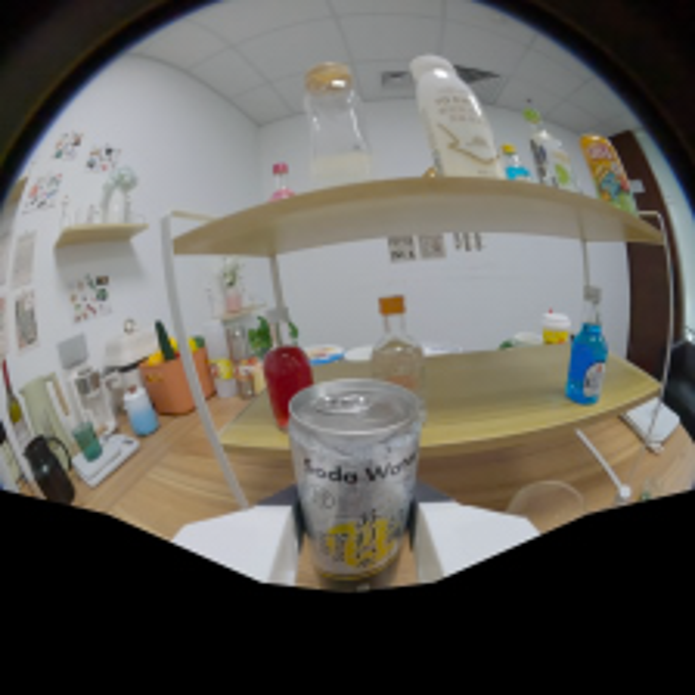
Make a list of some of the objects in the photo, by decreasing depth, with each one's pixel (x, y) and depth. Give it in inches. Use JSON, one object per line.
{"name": "green plant", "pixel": [231, 271], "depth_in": 51.6}
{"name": "white plastic bottle", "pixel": [215, 336], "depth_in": 25.7}
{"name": "orange storage box", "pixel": [165, 383], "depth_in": 22.4}
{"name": "light blue bottle", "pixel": [138, 404], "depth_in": 19.2}
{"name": "clear glass bottle", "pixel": [513, 165], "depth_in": 8.0}
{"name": "red liquid bottle", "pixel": [286, 367], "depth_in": 7.8}
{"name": "clear glass bottle", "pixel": [398, 358], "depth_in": 7.0}

